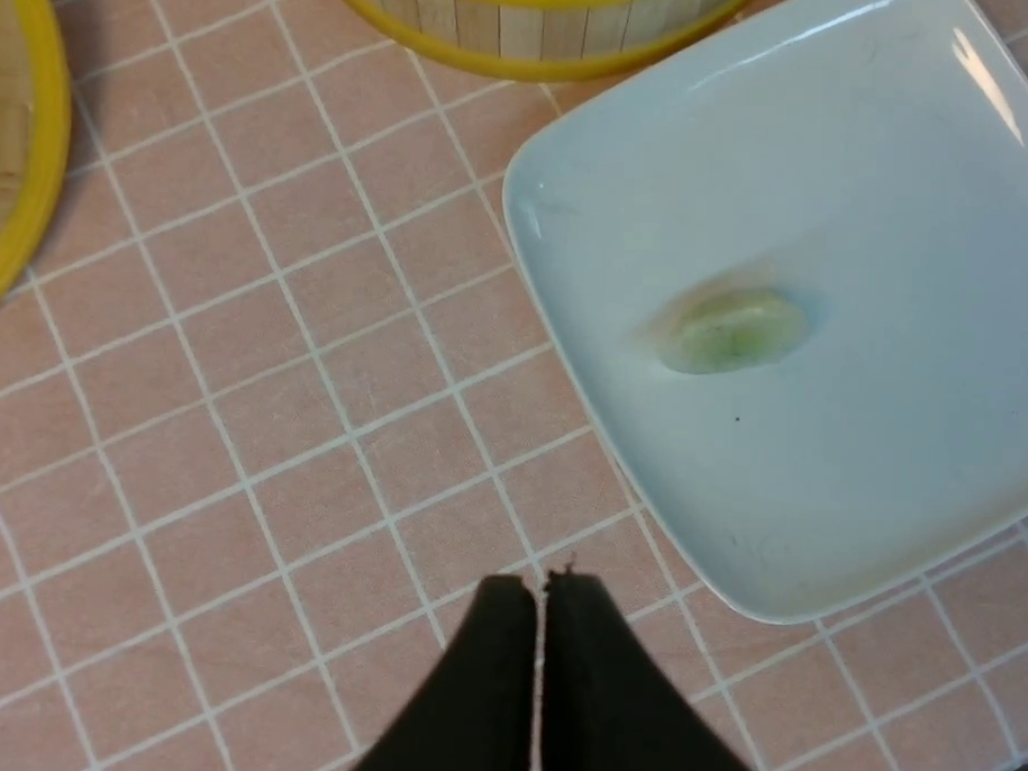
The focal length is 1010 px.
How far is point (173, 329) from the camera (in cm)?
43.2
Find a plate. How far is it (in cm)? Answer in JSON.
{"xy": [834, 161], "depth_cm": 45.1}
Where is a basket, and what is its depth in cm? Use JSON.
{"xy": [509, 28], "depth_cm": 41.5}
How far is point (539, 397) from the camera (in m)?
0.431
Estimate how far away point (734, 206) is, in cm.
44.5
